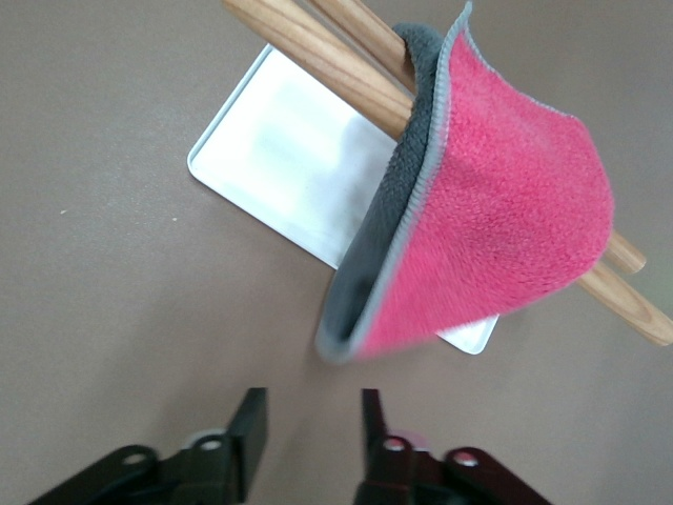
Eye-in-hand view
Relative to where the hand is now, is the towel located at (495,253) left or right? Right.
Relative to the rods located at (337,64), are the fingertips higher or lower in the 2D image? Lower.
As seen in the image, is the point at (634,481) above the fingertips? No.
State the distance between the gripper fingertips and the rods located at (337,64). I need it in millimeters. ~129mm.
